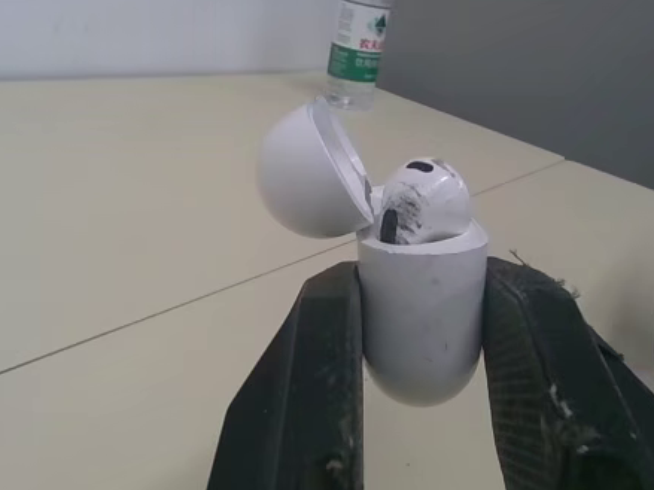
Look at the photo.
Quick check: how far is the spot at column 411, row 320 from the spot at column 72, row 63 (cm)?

About 63.8 cm.

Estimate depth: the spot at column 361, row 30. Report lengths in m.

0.668 m, roughly.

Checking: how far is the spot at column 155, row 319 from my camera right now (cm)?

Roughly 28.8 cm from the viewpoint.

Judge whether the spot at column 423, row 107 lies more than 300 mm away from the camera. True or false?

True.

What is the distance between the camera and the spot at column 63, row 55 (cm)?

Its depth is about 61.4 cm.

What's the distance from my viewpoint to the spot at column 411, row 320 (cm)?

It's 8.3 cm away.

